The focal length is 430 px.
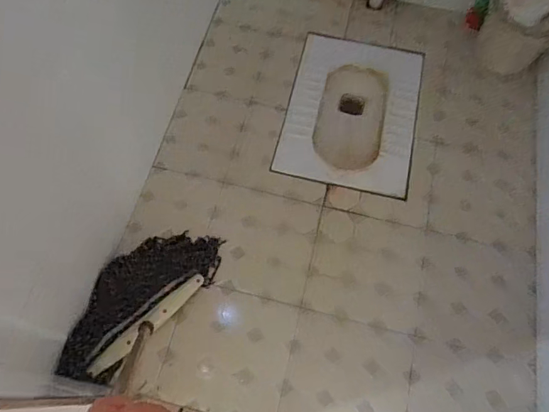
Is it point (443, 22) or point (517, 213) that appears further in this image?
point (443, 22)

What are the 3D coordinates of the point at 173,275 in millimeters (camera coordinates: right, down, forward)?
(-262, 179, 1107)

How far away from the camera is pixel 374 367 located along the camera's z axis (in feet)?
3.48

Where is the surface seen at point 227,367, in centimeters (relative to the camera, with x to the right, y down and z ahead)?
(-11.6, 39.6, 104.9)

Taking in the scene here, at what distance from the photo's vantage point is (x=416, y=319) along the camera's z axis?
1084 millimetres

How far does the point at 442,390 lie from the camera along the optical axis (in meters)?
1.02

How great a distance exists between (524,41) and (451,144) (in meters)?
0.37

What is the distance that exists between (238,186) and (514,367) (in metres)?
0.85

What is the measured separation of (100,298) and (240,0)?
1.17m

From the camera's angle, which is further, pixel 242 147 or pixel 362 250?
pixel 242 147

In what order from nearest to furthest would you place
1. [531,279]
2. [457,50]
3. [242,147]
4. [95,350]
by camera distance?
[95,350] → [531,279] → [242,147] → [457,50]

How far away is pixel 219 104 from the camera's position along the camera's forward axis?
140.8 cm

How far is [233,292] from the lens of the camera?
1090mm

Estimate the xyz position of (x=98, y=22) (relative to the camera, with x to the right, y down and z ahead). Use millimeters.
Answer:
(-400, -419, 977)

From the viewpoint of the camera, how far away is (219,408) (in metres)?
1.02

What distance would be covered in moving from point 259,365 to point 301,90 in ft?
2.85

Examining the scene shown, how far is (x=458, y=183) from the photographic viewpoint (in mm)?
1398

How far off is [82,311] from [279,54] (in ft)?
3.42

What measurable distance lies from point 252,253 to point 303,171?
0.953 feet

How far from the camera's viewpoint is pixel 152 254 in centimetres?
113.4

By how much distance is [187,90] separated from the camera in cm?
142.4

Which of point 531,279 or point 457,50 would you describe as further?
point 457,50

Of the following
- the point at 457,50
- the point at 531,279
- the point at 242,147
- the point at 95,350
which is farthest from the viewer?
the point at 457,50
